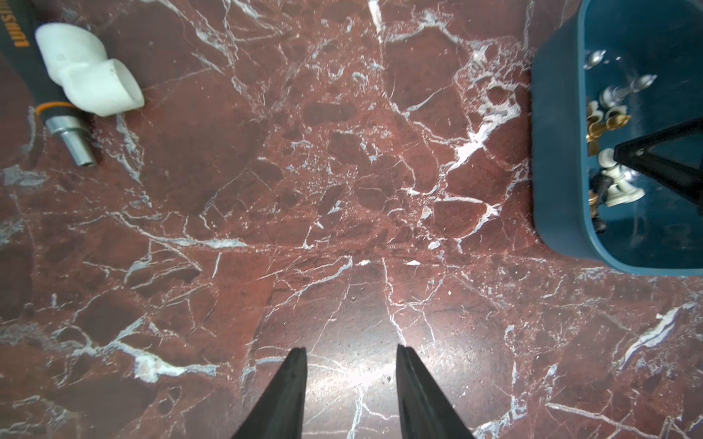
Q: how should the end effector move to reach the white plastic pipe elbow seen at (x=101, y=87), relative to itself
Answer in cm. Use signs: + is right and up and forward.
A: -19.2, +8.7, +14.9
Q: How far must the arm move sideways so the gripper is aligned with the white pawn (cm)? Positive means right.
A: +30.2
Q: How much further along its pointing direction must the tool tip go to reach the level of the white pawn (cm)?
A: 19.1
